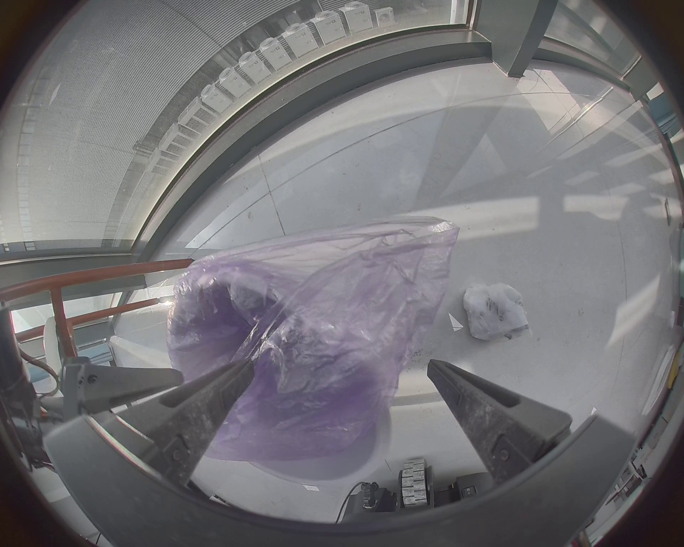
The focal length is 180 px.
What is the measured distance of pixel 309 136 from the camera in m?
0.33

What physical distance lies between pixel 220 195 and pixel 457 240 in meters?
0.55

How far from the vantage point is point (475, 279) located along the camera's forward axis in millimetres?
274

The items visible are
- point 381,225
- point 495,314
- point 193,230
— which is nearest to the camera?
point 495,314

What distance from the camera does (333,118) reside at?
0.31 meters

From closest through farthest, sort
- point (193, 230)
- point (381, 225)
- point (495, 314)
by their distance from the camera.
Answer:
point (495, 314) → point (381, 225) → point (193, 230)

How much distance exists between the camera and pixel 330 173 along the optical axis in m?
0.33

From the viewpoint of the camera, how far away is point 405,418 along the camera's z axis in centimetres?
32.6

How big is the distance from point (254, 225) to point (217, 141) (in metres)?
0.25

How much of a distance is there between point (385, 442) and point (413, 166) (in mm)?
603

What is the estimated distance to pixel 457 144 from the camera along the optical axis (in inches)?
10.18

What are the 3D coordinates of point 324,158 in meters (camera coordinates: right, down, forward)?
(-0.034, -0.231, 0.326)

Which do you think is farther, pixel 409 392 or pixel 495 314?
pixel 409 392

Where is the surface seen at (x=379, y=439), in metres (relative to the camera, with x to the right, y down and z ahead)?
(0.093, 0.394, 0.347)

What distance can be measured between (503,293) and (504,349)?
0.511 feet

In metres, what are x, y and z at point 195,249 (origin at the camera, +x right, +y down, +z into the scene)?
(-0.422, -0.075, 0.441)

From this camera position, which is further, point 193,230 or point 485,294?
point 193,230

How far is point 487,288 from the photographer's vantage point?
0.789ft

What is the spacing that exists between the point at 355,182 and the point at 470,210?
21.1 cm

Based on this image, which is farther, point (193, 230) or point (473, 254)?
point (193, 230)

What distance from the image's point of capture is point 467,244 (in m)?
0.27

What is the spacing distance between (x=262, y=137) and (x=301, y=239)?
0.27m

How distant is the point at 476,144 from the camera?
248 mm
